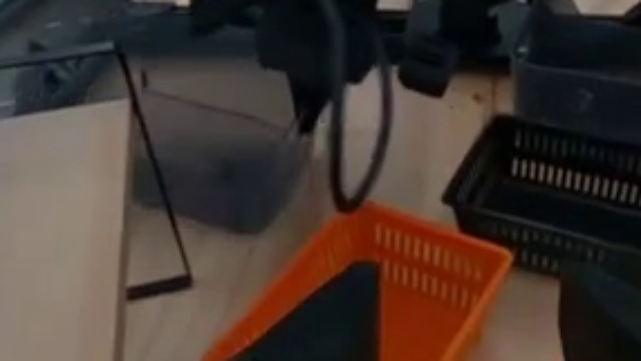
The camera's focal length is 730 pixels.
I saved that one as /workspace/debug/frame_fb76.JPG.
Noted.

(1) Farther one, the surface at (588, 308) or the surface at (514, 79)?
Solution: The surface at (514, 79).
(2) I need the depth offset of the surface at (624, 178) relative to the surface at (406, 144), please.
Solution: About -0.101 m.
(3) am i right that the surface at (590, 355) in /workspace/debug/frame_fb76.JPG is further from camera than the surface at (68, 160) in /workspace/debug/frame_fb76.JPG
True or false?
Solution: False.
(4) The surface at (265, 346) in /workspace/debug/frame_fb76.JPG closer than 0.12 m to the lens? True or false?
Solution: True.
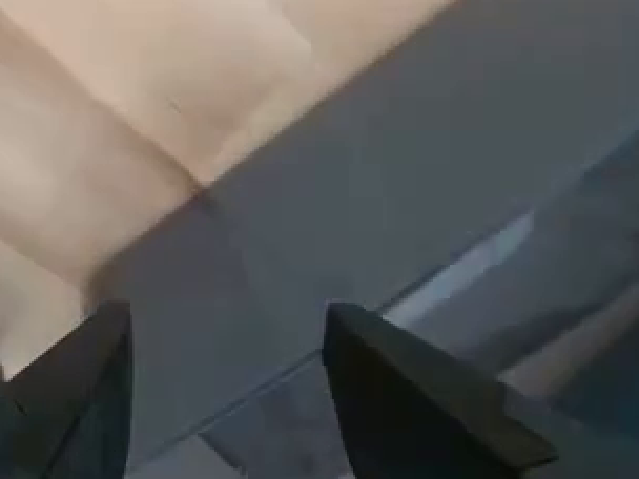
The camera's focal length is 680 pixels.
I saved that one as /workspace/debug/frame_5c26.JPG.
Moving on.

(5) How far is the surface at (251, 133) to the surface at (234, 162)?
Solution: About 0.009 m.
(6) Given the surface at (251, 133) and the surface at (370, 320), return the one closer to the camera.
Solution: The surface at (370, 320).
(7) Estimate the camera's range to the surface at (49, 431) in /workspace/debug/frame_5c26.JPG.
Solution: About 0.061 m.
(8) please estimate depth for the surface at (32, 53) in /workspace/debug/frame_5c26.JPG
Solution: About 0.147 m.
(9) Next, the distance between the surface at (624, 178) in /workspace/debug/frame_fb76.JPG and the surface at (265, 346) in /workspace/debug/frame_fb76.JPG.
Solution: About 0.487 m.
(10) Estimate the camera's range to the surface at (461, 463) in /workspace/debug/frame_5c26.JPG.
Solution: About 0.074 m.
